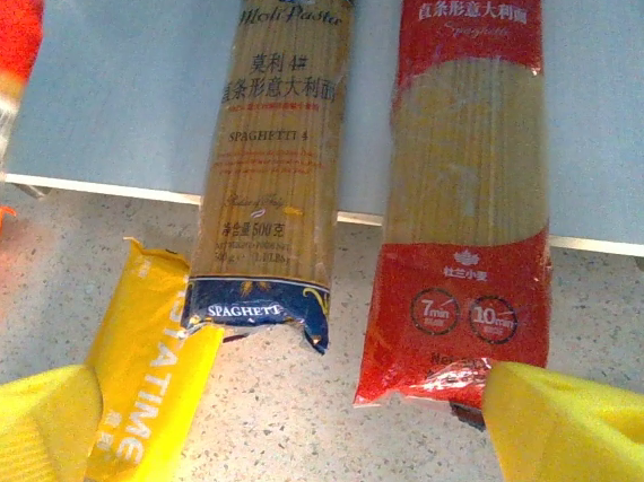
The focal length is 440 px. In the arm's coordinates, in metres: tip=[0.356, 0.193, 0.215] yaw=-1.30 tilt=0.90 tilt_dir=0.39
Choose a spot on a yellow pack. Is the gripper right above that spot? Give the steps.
Yellow pack: at (153, 370)
Where the gripper would land: (339, 412)
Error right in the picture ~ -0.113 m
Error up in the picture ~ 0.024 m
Picture right, in the arm's axes = (cos(yaw), sin(yaw)) = (cos(-1.30), sin(-1.30)) = (0.267, -0.964)
Picture up, in the arm's axes = (-sin(yaw), cos(yaw)) = (0.964, 0.267)
Move = error right * picture right + error up * picture up = -0.113 * (0.267, -0.964) + 0.024 * (0.964, 0.267) = (-0.007, 0.115) m
Target = tip + move = (0.356, 0.193) + (-0.007, 0.115) = (0.349, 0.308) m
Length of the move = sqrt((-0.007)**2 + 0.115**2) = 0.115 m
Lined up (within 0.02 m)? 0.115 >= 0.02, so no
